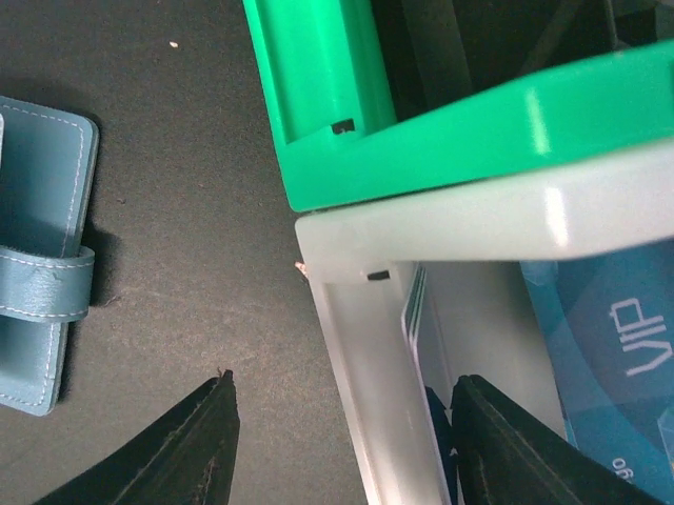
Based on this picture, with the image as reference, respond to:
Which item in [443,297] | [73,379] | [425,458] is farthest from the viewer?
[73,379]

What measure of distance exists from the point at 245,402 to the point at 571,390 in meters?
0.099

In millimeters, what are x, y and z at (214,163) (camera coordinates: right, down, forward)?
(-37, -28, 127)

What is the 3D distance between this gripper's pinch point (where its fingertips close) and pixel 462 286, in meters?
0.050

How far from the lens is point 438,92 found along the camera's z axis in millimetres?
113

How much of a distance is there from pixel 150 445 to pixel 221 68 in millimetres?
104

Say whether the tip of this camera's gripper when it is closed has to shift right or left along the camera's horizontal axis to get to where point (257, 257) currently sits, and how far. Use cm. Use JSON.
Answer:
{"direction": "left", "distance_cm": 2.7}

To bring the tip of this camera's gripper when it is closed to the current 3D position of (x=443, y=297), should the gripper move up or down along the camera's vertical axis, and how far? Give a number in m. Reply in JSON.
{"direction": "up", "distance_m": 0.020}

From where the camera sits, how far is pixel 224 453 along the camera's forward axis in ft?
0.298

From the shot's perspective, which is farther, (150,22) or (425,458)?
(150,22)

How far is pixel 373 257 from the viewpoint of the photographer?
0.238 feet

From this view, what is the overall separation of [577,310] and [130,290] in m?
0.135

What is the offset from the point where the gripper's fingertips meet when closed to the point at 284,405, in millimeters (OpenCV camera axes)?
(-19, 17, 42)

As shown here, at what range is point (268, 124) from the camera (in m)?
0.124

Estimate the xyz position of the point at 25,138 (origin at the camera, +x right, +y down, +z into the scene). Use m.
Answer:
(-0.097, -0.037, 0.129)

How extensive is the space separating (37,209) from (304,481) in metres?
0.127

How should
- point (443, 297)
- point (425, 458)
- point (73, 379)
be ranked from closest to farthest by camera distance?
point (425, 458), point (443, 297), point (73, 379)

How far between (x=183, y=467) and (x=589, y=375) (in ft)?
0.332

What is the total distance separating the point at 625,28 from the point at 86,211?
0.538 ft

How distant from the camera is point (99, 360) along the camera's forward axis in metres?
0.143

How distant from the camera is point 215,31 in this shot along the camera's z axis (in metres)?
0.121

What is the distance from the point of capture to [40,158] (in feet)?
0.424

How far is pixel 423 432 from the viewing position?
80 millimetres

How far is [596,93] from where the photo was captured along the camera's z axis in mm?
43

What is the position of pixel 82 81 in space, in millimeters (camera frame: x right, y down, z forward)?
(-78, -54, 128)

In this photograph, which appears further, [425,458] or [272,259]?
[272,259]
